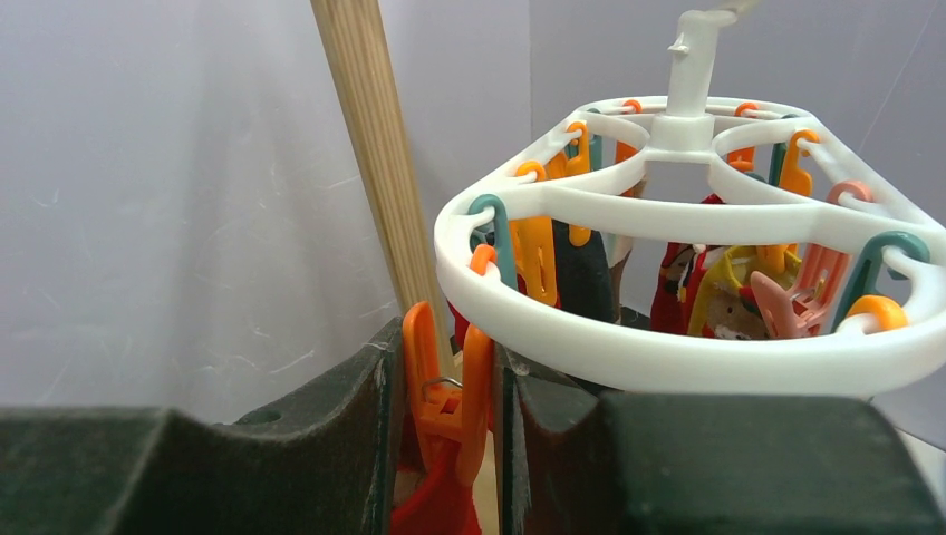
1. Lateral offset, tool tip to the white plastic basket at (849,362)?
86 mm right
